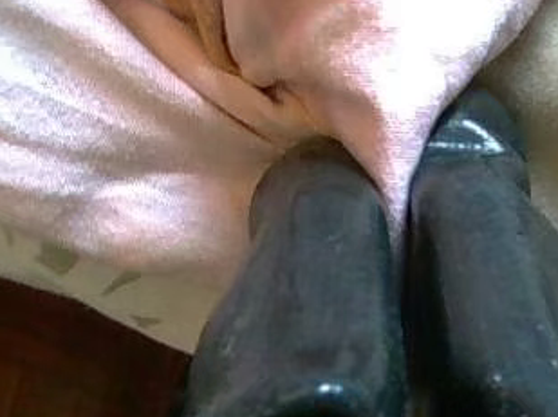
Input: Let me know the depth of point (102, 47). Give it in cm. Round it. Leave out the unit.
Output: 10
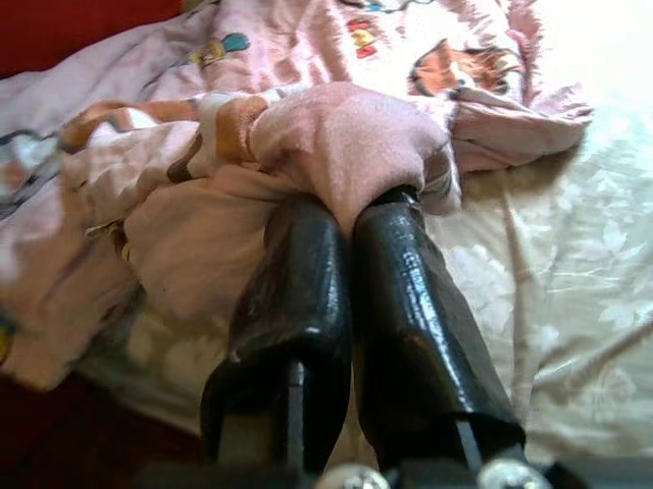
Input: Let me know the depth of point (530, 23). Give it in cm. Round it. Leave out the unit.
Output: 70
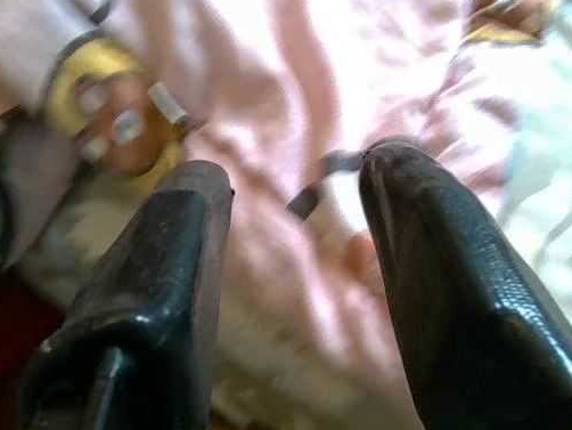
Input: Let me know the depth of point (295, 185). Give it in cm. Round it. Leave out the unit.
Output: 22
